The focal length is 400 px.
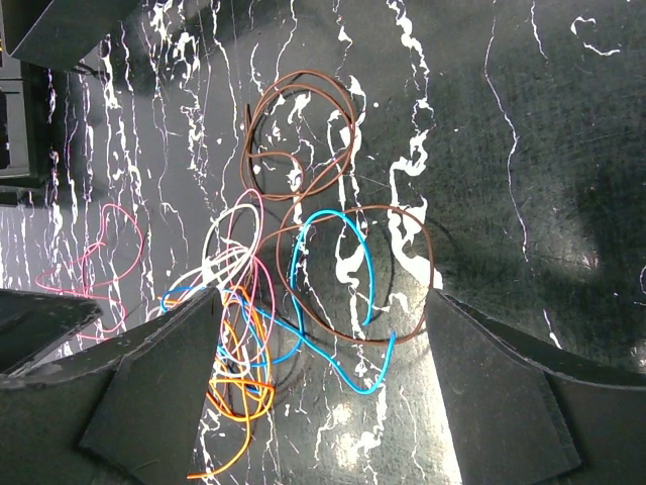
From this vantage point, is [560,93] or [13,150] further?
[13,150]

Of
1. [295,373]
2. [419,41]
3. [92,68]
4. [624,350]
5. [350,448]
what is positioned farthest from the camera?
[92,68]

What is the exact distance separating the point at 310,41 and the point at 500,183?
151mm

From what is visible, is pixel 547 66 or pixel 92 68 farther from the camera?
pixel 92 68

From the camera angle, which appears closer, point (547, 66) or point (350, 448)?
point (547, 66)

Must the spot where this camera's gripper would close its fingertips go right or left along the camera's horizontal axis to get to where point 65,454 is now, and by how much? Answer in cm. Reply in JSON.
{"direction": "left", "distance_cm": 3.9}

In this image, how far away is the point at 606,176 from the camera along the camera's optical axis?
0.159 m

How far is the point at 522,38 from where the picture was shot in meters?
0.176

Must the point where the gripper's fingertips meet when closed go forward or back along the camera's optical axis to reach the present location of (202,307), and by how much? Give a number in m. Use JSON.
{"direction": "back", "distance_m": 0.024}

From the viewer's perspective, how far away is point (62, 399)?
0.059 meters

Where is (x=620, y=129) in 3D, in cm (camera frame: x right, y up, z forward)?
(11.7, 4.7, 15.6)

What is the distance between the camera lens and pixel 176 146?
0.337 meters

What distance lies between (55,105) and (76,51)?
0.150 metres

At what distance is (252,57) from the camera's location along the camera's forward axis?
28.0 centimetres

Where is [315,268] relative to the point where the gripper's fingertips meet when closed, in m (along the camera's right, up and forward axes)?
(-0.005, 0.006, 0.099)

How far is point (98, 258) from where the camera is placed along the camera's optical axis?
428 mm

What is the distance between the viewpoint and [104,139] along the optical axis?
0.417 metres

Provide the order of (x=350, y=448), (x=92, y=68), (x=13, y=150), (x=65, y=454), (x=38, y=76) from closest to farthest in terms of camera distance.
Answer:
(x=65, y=454)
(x=350, y=448)
(x=92, y=68)
(x=13, y=150)
(x=38, y=76)

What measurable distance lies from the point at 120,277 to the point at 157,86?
7.45 inches

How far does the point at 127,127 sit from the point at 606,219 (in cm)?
39.9

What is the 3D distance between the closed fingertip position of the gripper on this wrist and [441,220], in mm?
85

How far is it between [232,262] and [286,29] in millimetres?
165

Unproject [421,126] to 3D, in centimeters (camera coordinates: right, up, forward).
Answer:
(4.9, 6.2, 20.5)

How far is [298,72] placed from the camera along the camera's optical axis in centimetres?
25.3

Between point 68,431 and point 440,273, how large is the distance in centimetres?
17.1

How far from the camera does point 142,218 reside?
371 mm

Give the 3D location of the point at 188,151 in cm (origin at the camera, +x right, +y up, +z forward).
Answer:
(-11.5, 7.9, 32.7)
